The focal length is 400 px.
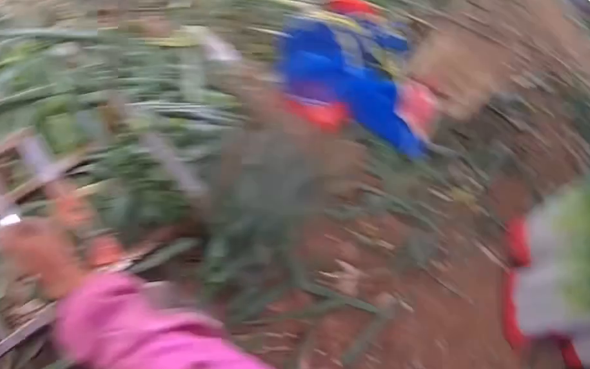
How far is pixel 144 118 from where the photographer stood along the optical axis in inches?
33.90

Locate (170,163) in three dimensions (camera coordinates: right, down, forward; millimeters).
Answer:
(-258, -40, 800)

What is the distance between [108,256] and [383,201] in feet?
2.68

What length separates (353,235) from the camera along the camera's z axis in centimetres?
110.7

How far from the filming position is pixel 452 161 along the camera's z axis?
1.46 m

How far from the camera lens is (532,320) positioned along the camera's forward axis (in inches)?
45.74

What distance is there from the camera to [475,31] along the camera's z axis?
1.99 metres

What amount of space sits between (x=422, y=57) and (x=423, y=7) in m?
0.44

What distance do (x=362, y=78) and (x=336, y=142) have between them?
319 millimetres

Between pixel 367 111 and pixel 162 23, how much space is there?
75.7 cm

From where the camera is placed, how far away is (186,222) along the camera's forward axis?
33.40 inches

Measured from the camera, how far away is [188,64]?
114.1cm

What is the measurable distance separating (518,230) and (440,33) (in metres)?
1.05

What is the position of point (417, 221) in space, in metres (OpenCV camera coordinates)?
(0.392, 0.127, 1.232)

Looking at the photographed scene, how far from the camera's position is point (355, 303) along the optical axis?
3.400ft

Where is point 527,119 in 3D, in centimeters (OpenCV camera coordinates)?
(135.2, -31.7, 199.5)

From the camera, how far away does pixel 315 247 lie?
105.3 cm

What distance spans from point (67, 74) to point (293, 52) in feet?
2.40

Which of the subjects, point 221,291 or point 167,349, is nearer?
point 167,349
